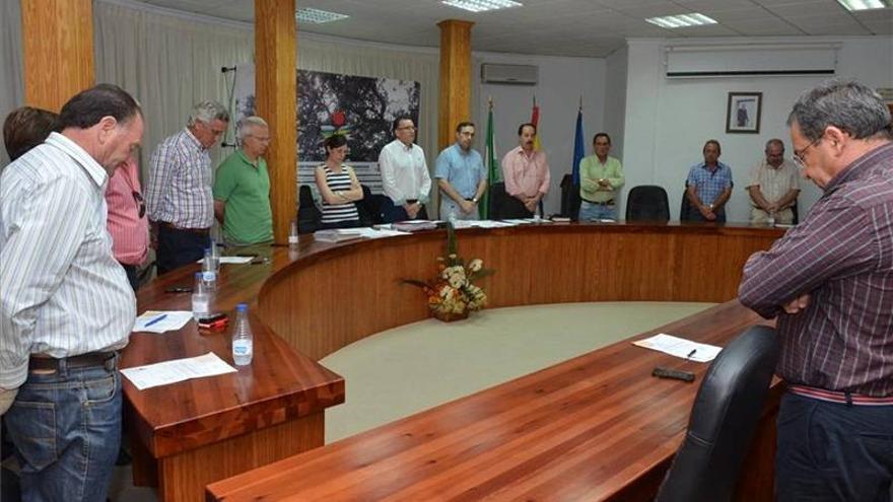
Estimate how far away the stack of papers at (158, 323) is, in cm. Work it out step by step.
Edges: (135, 321), (190, 320)
Physical size ≈ 19.7 cm
Apparent size = √((190 - 135)² + (321 - 320)²) = 55 px
Focal length ≈ 680 px
Distance from the camera = focal length × physical size / apparent size = 680 × 19.7 / 55 = 243.6 cm
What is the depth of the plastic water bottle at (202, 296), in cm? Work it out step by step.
Edges: (200, 271), (200, 319)
Physical size ≈ 17.4 cm
Apparent size = 319 - 271 = 48 px
Distance from the camera = focal length × physical size / apparent size = 680 × 17.4 / 48 = 246.5 cm
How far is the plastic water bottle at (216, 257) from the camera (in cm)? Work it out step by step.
Edges: (214, 240), (217, 273)
Physical size ≈ 16.6 cm
Apparent size = √((217 - 214)² + (273 - 240)²) = 33 px
Distance from the camera = focal length × physical size / apparent size = 680 × 16.6 / 33 = 342.1 cm
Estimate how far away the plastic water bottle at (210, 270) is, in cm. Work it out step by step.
Edges: (211, 243), (210, 290)
Physical size ≈ 21.9 cm
Apparent size = √((211 - 210)² + (290 - 243)²) = 47 px
Distance from the camera = focal length × physical size / apparent size = 680 × 21.9 / 47 = 316.9 cm
